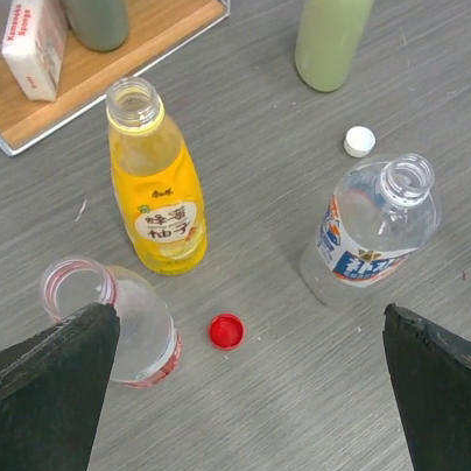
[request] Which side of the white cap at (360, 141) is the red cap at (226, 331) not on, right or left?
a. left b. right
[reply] b. right
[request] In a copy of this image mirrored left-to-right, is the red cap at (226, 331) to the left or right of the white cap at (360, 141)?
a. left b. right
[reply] b. right
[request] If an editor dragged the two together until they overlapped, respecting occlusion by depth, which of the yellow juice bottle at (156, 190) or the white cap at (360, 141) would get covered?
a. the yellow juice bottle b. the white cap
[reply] b. the white cap
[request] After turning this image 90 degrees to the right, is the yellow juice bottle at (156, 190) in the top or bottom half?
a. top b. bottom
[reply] a. top
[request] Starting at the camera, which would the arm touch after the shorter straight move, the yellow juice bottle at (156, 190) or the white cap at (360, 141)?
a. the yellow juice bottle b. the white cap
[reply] a. the yellow juice bottle
